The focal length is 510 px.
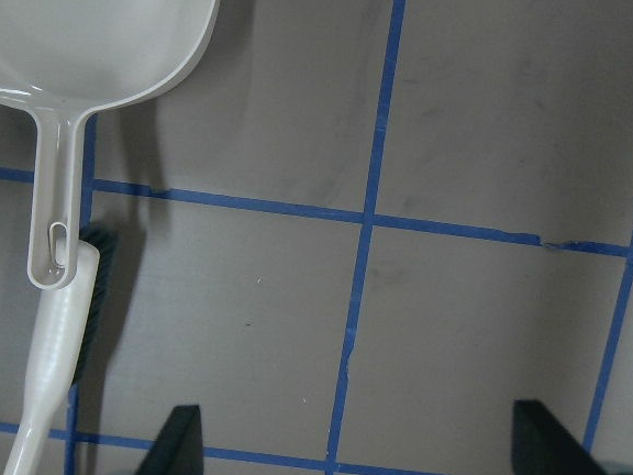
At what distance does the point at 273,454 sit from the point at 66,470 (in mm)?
198

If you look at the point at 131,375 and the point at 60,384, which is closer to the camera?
the point at 60,384

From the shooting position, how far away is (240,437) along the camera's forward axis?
480 mm

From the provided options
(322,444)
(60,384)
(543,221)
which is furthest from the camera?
(322,444)

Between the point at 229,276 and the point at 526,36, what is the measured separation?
32.1 cm

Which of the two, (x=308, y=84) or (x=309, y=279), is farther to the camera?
(x=309, y=279)

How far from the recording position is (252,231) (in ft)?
1.461

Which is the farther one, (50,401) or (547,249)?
(547,249)

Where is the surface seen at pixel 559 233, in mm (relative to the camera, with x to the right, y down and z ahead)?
(213, -3, 446)

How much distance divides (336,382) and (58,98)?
33.9 centimetres

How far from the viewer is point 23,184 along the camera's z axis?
438 millimetres

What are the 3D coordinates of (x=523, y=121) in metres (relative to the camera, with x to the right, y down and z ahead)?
(0.174, -0.098, 0.428)

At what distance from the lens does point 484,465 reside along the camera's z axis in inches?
19.13

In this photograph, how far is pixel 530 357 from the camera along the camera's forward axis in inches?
18.37

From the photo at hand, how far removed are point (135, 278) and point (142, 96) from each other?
0.168 metres

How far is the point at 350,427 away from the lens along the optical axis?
479mm

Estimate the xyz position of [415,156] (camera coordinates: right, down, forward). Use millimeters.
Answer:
(85, -69, 433)

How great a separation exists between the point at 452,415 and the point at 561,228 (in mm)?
197

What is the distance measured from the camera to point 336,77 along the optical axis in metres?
0.422

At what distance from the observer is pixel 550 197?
440 millimetres

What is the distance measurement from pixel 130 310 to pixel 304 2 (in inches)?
11.97

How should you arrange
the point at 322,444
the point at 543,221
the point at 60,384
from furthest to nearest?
the point at 322,444 → the point at 543,221 → the point at 60,384

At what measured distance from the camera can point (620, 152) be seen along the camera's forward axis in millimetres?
433
